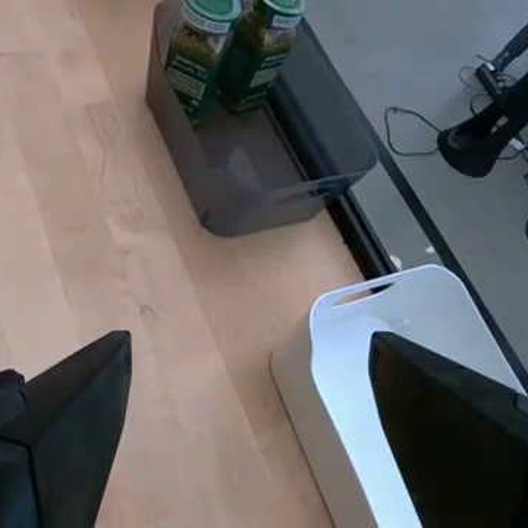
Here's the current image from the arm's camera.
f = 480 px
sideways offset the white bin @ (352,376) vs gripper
Right: 10.5 cm.

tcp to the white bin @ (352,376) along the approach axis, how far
Roughly 22.1 cm.

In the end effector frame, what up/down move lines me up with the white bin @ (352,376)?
Down: 15.5 cm.

